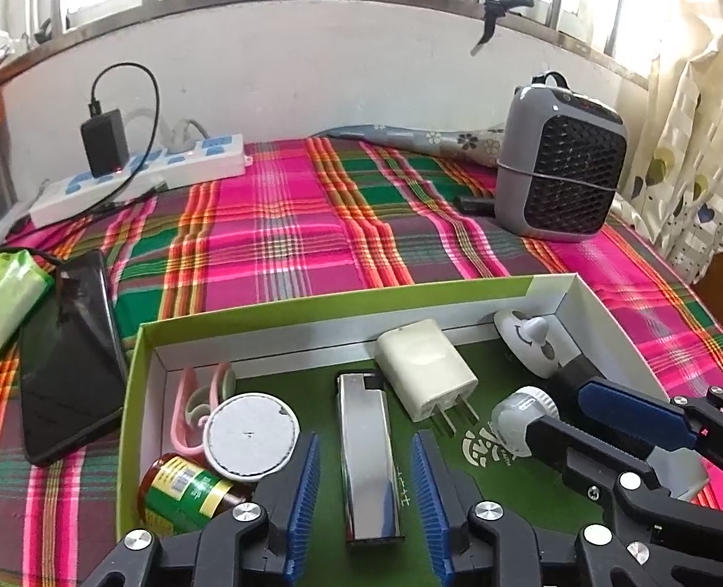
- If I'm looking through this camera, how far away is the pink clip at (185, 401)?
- about 0.137 metres
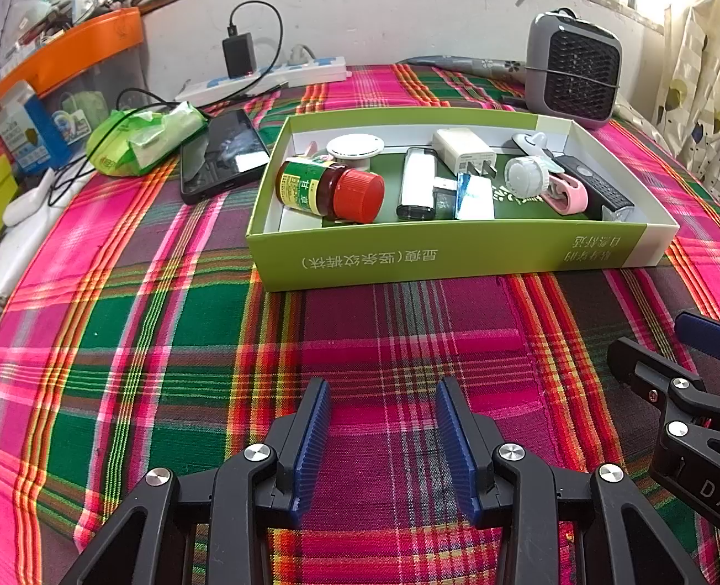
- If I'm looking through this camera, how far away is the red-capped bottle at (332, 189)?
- about 0.168 metres
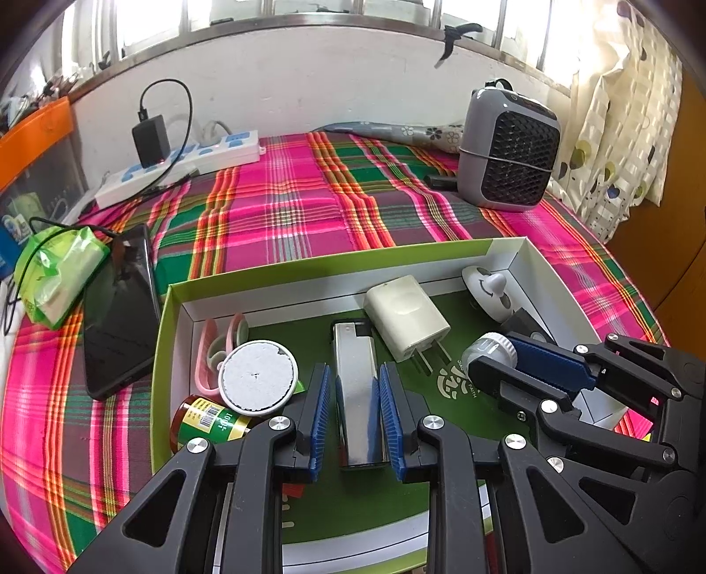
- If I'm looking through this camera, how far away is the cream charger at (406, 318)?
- about 0.136 metres
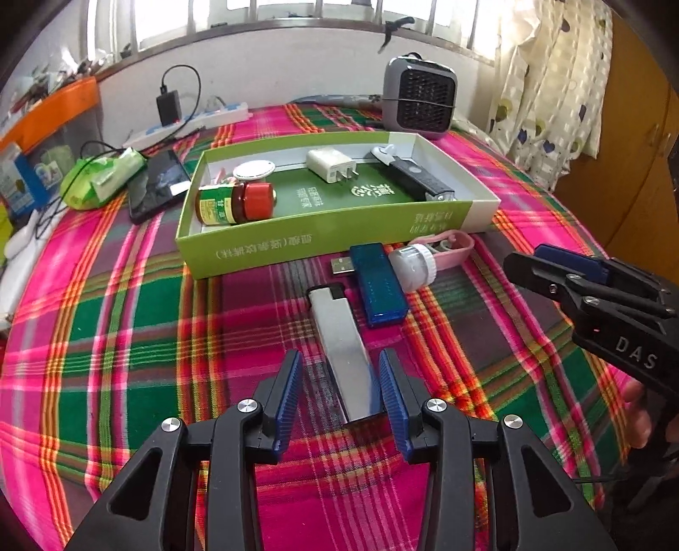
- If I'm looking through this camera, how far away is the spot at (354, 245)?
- about 0.161 metres
